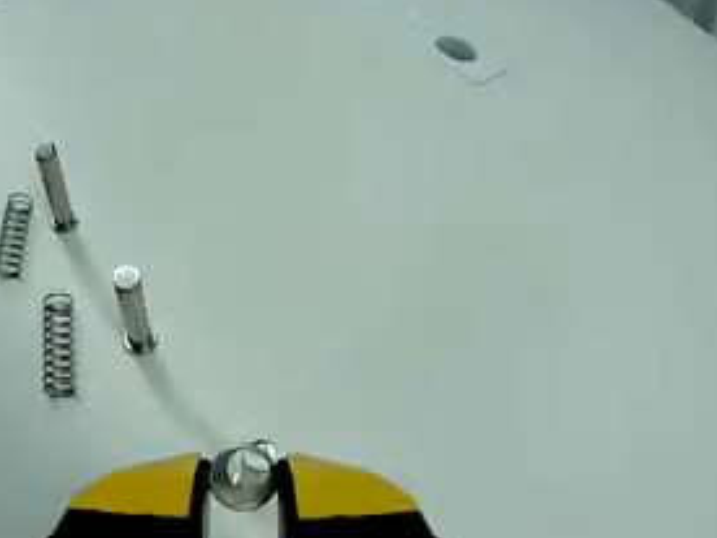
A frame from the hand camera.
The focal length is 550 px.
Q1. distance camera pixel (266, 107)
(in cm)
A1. 37.3 centimetres.

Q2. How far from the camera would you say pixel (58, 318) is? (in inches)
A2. 9.7 inches.

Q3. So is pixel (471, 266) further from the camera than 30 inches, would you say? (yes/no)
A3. No.

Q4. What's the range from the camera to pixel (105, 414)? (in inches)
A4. 9.0 inches.

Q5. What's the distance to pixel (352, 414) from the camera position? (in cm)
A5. 25.9 centimetres.

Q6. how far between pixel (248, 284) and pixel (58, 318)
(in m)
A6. 0.102 metres.

